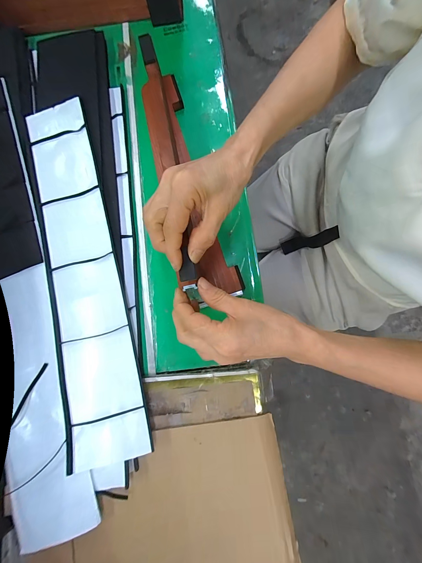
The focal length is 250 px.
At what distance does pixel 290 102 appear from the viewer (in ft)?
0.757

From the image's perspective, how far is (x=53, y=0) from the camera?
385 mm

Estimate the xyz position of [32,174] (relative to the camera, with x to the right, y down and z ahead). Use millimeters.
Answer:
(-265, -159, 364)

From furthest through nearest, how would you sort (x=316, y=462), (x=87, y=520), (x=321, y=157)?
(x=316, y=462) → (x=321, y=157) → (x=87, y=520)

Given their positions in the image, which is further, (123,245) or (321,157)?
(321,157)

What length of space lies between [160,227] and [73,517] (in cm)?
33.0

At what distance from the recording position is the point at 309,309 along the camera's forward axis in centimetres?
45.9

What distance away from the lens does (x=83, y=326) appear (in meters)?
0.313

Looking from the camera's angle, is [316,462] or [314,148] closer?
[314,148]

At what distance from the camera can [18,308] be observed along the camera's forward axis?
12.91 inches

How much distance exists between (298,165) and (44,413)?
51.6 centimetres

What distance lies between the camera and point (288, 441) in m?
0.891

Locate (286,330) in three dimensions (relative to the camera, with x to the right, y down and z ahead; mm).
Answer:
(65, 42, 212)

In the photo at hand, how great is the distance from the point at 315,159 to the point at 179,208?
325 millimetres

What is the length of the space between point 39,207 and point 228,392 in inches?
14.23

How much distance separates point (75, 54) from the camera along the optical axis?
398 millimetres

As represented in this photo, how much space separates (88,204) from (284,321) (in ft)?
0.985

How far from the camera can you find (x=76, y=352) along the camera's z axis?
0.307 metres

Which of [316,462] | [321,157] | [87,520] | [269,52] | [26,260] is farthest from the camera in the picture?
[269,52]

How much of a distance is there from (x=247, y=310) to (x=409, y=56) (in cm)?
21.0

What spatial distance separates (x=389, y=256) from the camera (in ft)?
0.737

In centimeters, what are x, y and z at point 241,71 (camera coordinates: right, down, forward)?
(14.2, -96.7, 113.4)

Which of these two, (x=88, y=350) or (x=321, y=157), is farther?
(x=321, y=157)
